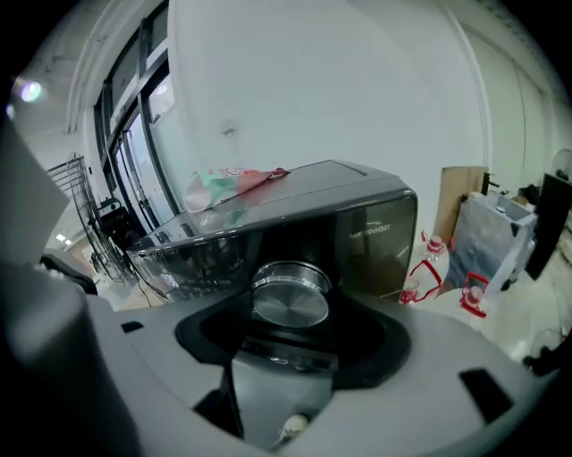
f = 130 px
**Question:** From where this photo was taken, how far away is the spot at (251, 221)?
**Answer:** approx. 93 millimetres

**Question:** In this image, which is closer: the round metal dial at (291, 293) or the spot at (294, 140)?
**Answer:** the round metal dial at (291, 293)

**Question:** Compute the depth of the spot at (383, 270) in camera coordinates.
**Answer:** approx. 90 millimetres

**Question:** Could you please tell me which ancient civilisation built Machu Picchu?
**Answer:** Machu Picchu was built by the Inca civilisation.

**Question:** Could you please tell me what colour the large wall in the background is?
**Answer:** The large wall in the background is white.

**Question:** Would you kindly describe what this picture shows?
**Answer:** A wide-angle view shows a gripper in front of a dark, glossy appliance with a round metal knob and a crumpled colourful packet on top, with bottles and a plastic bin off to the right.

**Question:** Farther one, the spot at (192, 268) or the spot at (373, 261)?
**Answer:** the spot at (192, 268)

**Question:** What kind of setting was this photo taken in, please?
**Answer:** An indoor room, possibly a workspace

